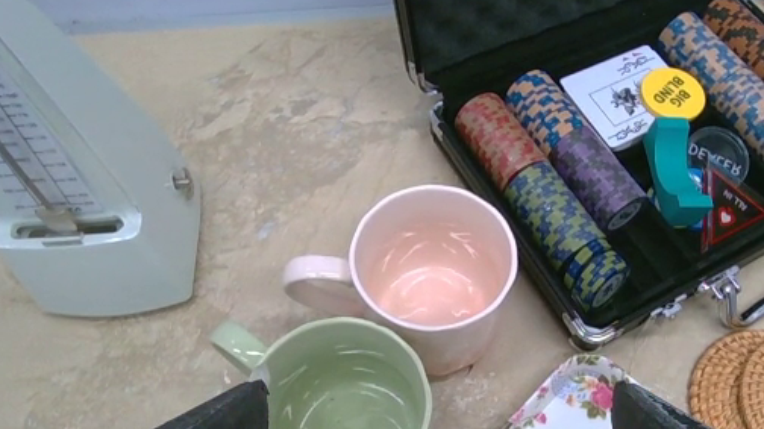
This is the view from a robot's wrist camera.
Q1. If the gripper must move toward the white metronome, should it shift right or left in the camera image?
A. left
B. right
A1. A

Q2. To separate the smooth green cup @ (347, 384) from the white metronome by inserting the gripper between them, on which side of the white metronome does it enter in the image, right or left?
A. right
B. left
A2. A

Q3. Trimming the picture strip by strip from its top, does the white metronome survive longer than the smooth green cup @ (347, 384)?
A. yes
B. no
A3. B

